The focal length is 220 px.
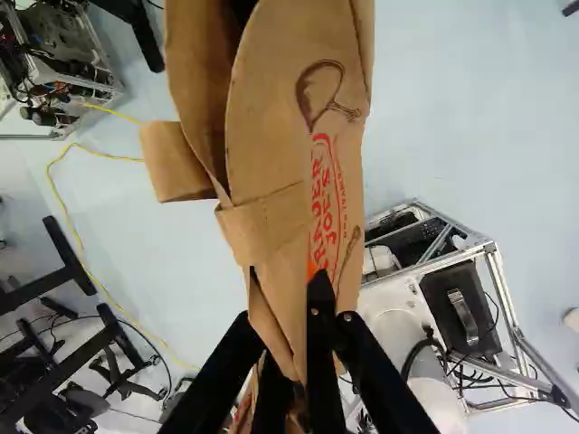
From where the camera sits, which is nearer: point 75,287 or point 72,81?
point 72,81

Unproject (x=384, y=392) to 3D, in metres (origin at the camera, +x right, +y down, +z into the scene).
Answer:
(0.035, 0.068, 0.087)

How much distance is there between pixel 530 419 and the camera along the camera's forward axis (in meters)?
1.234

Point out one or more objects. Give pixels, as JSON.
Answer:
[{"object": "bag", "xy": [280, 172]}]

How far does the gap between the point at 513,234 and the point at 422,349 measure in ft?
3.110

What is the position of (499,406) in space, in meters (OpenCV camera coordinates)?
(0.598, 0.535, 0.609)

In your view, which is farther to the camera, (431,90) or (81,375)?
(81,375)

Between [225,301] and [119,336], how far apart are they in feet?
3.065

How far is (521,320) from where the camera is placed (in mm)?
1099

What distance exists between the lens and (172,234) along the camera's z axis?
124.4cm

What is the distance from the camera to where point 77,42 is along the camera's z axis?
811 millimetres

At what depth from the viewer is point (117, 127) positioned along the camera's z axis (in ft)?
3.547

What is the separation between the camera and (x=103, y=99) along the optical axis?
0.934 m

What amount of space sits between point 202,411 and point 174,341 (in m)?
1.837

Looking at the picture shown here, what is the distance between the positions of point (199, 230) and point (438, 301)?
1.140m

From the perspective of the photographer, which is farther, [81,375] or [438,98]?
[81,375]

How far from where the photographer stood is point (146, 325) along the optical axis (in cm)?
152.0

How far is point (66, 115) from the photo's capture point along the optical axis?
1012mm
